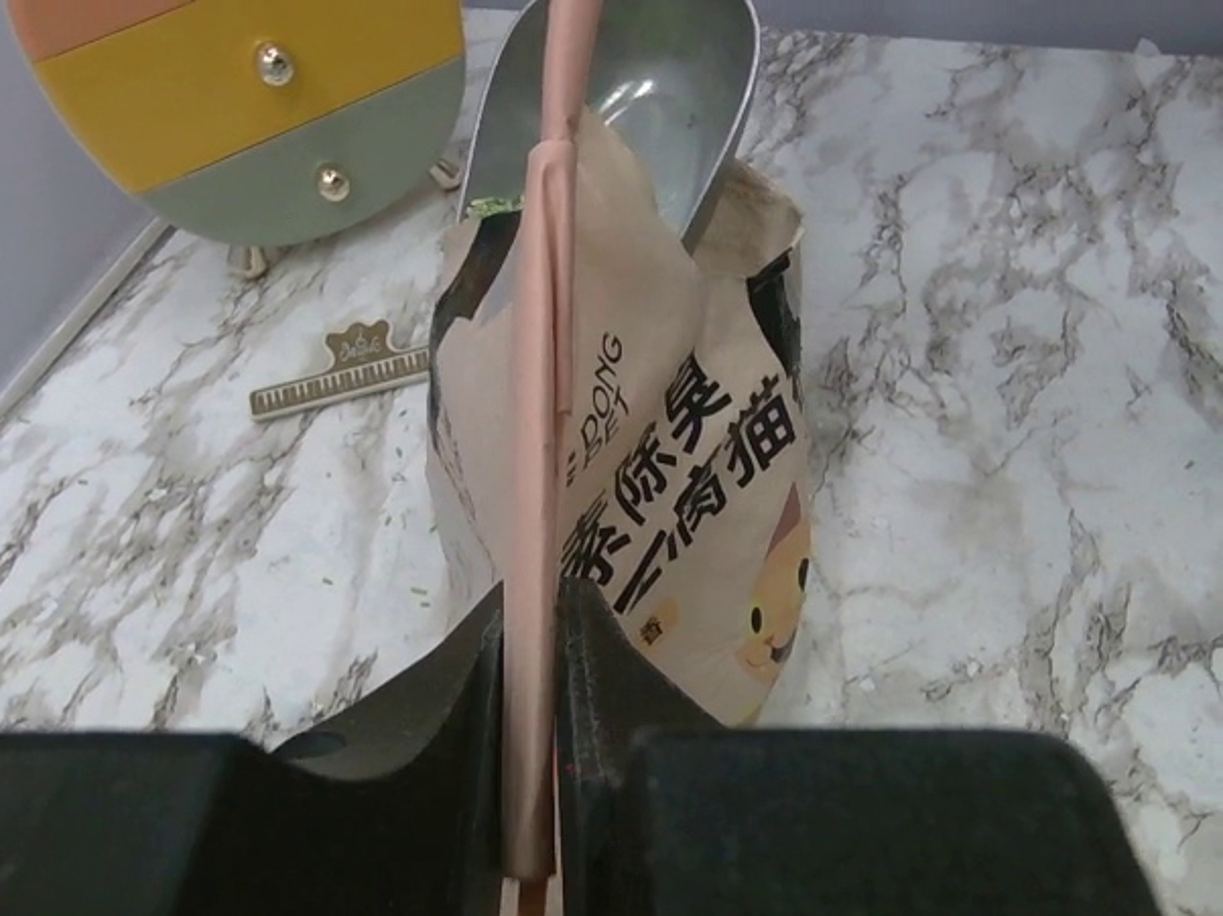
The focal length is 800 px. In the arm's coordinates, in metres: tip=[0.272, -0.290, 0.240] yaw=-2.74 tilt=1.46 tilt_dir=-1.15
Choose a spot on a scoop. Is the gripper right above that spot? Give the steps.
Scoop: pixel (675, 66)
Going straight down, the gripper lands at: (541, 597)
Gap right in the picture ≈ 0.038 m
Gap up in the picture ≈ 0.181 m
Picture right, in the arm's axes = (cos(yaw), sin(yaw)) = (cos(-2.74), sin(-2.74)) = (-0.920, -0.391)
Picture up, in the arm's axes = (-sin(yaw), cos(yaw)) = (0.391, -0.920)
Move = gap right × picture right + gap up × picture up = 0.038 × (-0.920, -0.391) + 0.181 × (0.391, -0.920) = (0.036, -0.181) m
Goal = tip + move = (0.272, -0.290) + (0.036, -0.181) = (0.308, -0.471) m
Length of the move = √(0.036² + (-0.181)²) = 0.185 m
Lined up (within 0.02 m)? 0.185 ≥ 0.02, so no
